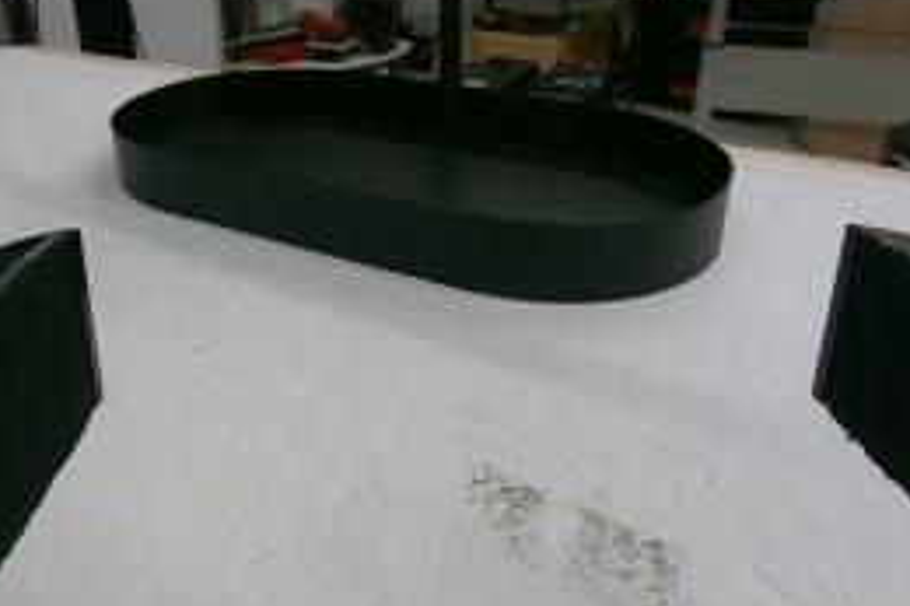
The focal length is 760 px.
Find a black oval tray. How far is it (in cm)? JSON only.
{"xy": [558, 232], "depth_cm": 25.5}
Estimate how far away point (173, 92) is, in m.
0.434
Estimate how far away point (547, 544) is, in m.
0.170
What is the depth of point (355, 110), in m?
0.451
